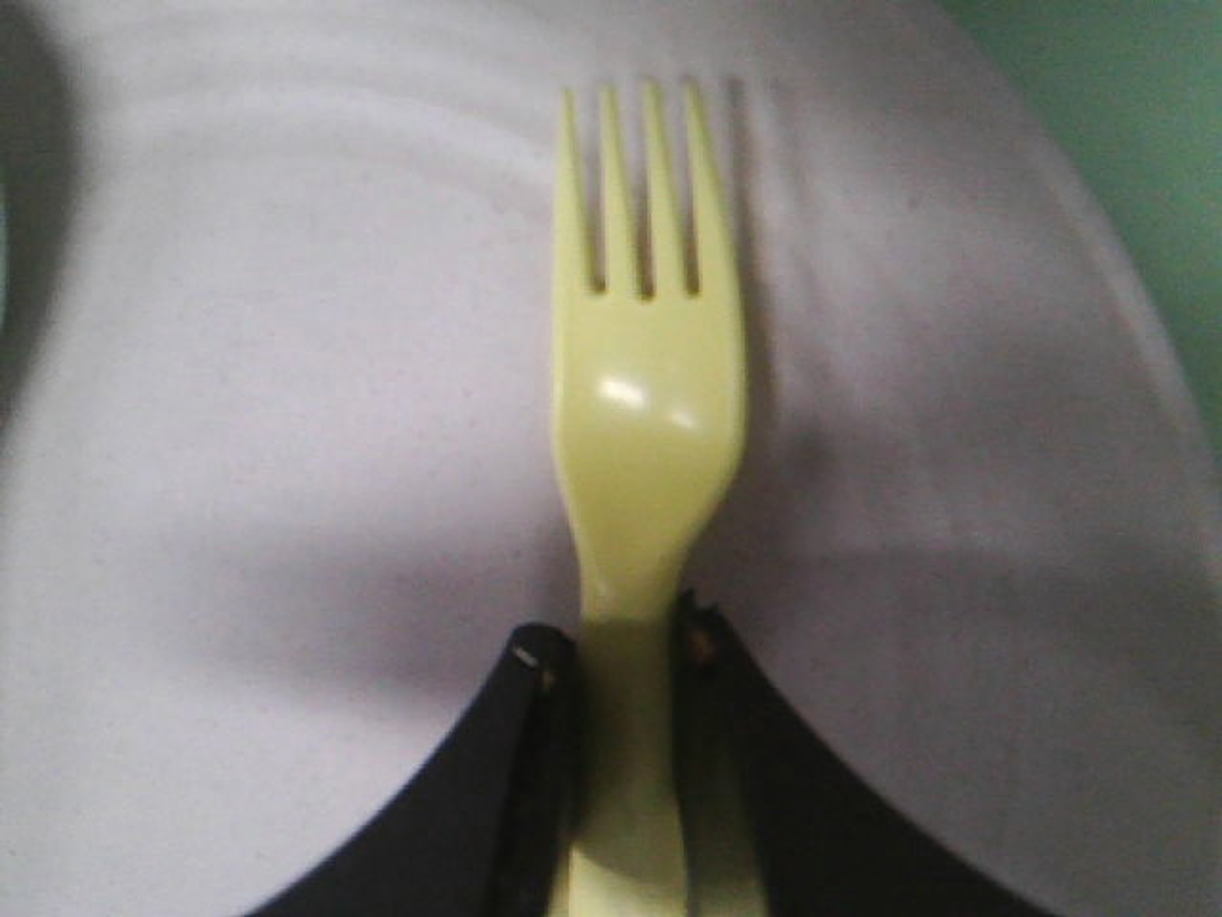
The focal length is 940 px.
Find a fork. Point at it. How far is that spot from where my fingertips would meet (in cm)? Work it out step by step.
Where the fingertips would meet: at (628, 694), depth: about 11.7 cm
Fork: at (646, 339), depth: about 11.2 cm
Forward = object depth - fingertip depth = 11.2 - 11.7 = -0.5 cm
Right of the fingertips: about 0.2 cm
Down from the fingertips: about -4.4 cm
Total distance = sqrt(forward^2 + right^2 + down^2) = sqrt((-0.5)^2 + 0.2^2 + (-4.4)^2) = 4.4 cm
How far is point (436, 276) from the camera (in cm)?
12.5
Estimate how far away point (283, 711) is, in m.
0.139
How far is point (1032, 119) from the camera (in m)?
0.116
